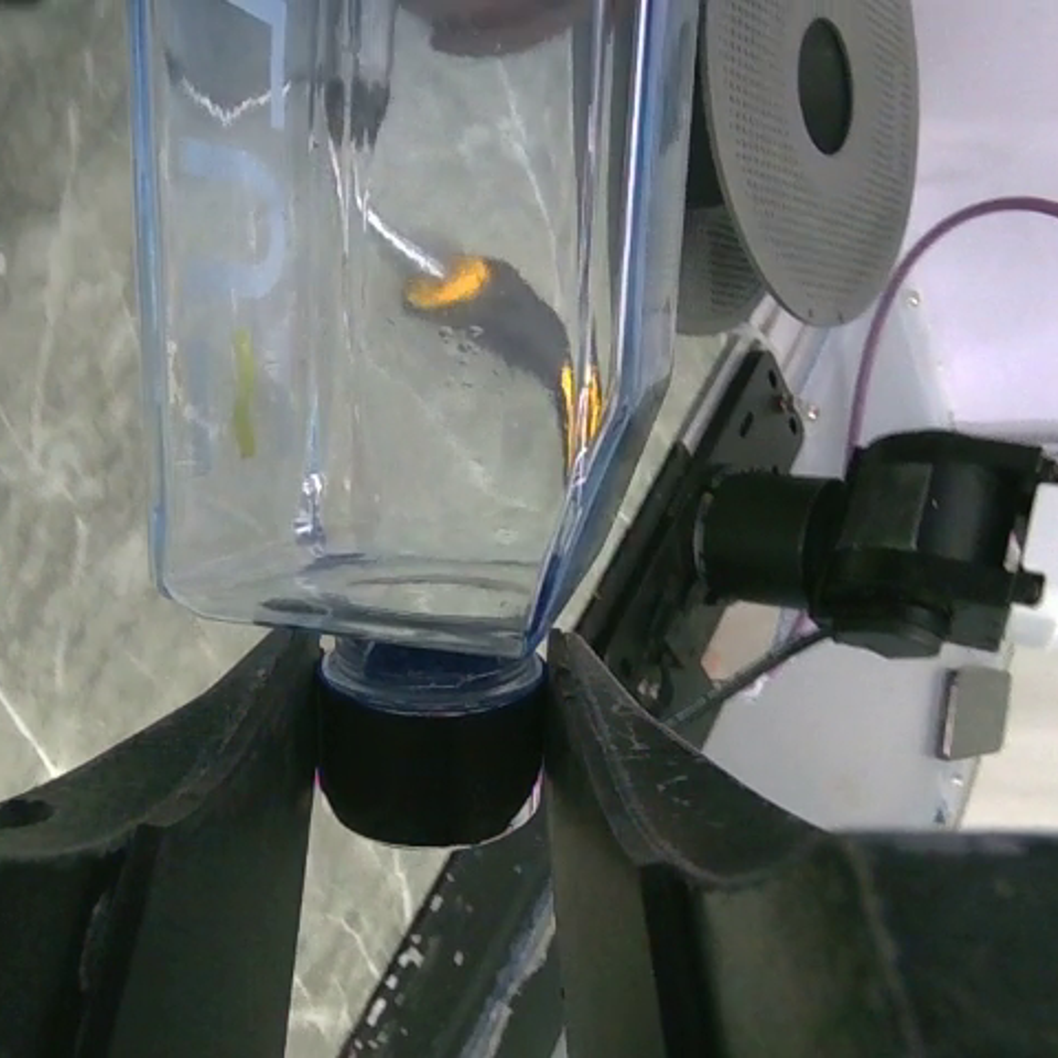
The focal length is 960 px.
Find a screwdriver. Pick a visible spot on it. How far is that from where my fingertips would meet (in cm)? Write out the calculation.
Where the fingertips would meet: at (441, 647), depth ≈ 14.9 cm
Screwdriver: at (472, 296), depth ≈ 12.1 cm
Forward = object depth − fingertip depth = 12.1 − 14.9 = -2.8 cm
Right of the fingertips ≈ 0.5 cm
Down from the fingertips ≈ -4.8 cm
Distance = √(forward² + right² + down²) = √((-2.8)² + 0.5² + (-4.8)²) = 5.6 cm
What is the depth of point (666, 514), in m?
0.44
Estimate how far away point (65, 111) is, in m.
0.24
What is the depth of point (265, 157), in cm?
11.6
